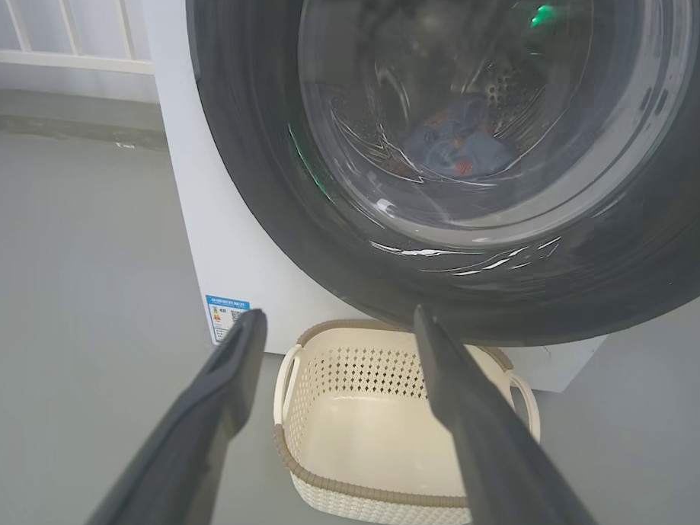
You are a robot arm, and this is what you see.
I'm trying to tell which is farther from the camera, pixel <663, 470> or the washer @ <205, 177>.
Pixel <663, 470> is more distant.
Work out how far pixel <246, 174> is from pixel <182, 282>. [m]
That's roughly 0.423 m.
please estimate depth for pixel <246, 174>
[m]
About 0.382 m from the camera.
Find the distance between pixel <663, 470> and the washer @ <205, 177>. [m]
Just about 0.739 m.
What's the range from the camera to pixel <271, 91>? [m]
About 0.346 m.
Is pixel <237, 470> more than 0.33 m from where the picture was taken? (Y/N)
Y
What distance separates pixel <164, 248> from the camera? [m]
Close to 0.782 m.
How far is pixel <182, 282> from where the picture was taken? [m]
Roughly 0.721 m from the viewpoint.
